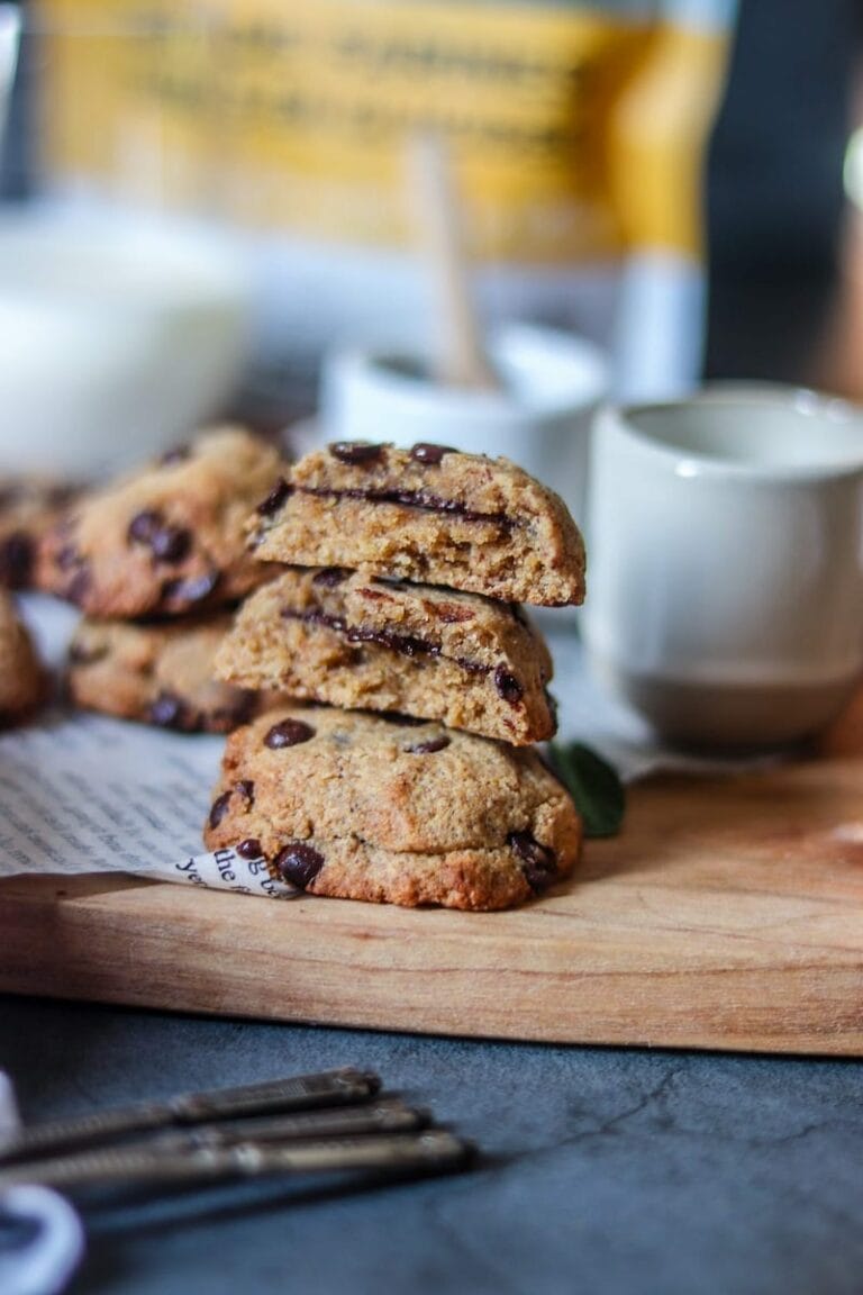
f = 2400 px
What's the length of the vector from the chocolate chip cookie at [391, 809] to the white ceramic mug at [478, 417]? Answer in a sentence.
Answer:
The 3D distance between the chocolate chip cookie at [391, 809] and the white ceramic mug at [478, 417] comes to 0.175 m.
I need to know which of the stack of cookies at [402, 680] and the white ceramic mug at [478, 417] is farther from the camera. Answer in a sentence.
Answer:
Measured from the camera, the farther of the stack of cookies at [402, 680] and the white ceramic mug at [478, 417] is the white ceramic mug.
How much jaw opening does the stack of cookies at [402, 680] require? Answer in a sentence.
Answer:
Side to side, the width of the stack of cookies at [402, 680] is about 0.061 m.
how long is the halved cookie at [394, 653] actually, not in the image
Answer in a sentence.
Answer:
The real-world length of the halved cookie at [394, 653] comes to approximately 0.060 m.
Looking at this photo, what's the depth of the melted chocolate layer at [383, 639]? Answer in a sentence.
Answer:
The melted chocolate layer at [383, 639] appears at a camera distance of 0.450 m.
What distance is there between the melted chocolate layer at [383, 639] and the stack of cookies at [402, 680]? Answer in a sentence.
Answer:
The actual distance between the melted chocolate layer at [383, 639] and the stack of cookies at [402, 680] is close to 0.009 m.
